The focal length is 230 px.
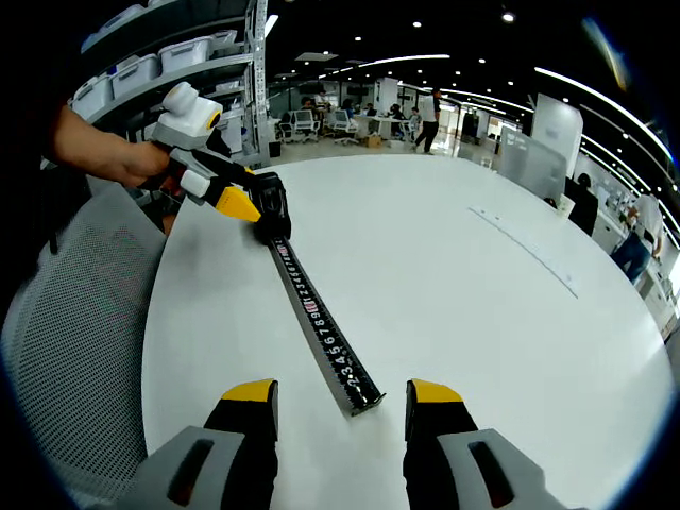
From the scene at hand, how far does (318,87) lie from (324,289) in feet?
20.120

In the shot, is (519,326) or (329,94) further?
(329,94)

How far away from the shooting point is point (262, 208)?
0.872 feet

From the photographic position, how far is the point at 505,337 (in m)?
0.187

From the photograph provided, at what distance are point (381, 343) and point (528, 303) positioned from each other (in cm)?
21.6

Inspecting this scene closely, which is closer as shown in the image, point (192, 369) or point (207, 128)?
point (192, 369)

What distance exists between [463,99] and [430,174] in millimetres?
5880

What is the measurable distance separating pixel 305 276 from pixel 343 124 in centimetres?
471.5

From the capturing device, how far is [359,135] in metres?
4.004

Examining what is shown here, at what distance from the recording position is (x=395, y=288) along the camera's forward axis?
0.236m

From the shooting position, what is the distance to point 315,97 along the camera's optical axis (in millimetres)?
4371

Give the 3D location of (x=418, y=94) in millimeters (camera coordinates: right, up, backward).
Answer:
(1922, 4523, -4235)

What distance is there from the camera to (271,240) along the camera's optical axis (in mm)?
283

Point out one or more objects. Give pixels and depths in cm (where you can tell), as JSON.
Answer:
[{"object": "blade", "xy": [318, 325], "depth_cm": 18.6}, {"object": "grey mesh chair", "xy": [75, 319]}]

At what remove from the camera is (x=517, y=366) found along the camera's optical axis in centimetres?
16.0

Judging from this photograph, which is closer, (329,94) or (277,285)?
(277,285)

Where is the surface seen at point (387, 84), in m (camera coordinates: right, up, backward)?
(1.100, 4.637, -4.127)

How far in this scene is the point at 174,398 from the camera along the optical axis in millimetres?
127
